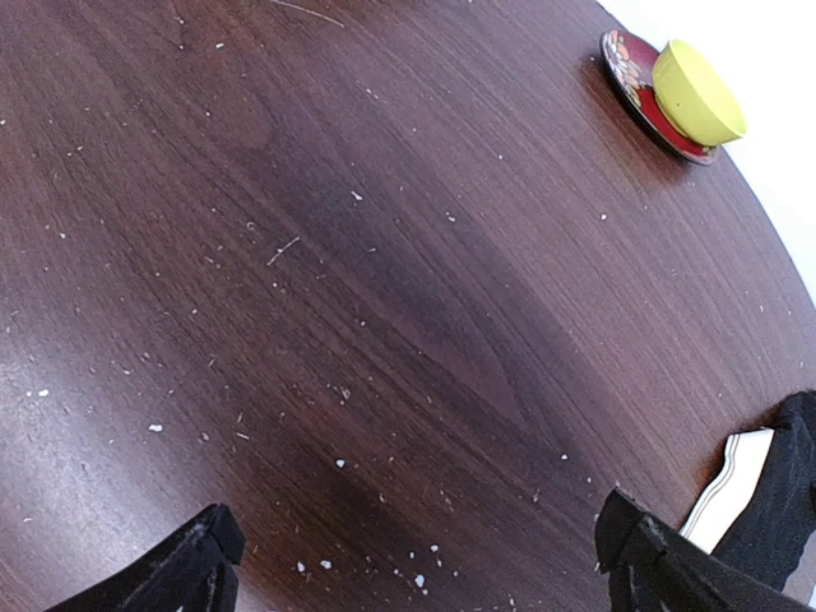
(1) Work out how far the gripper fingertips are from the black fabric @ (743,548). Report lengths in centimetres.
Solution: 29.3 cm.
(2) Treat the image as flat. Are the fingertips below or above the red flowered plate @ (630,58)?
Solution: Below.
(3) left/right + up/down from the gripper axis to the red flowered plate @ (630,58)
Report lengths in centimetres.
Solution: 20.8 cm right, then 17.0 cm up.
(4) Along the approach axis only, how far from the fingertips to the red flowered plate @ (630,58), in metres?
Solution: 0.344 m.
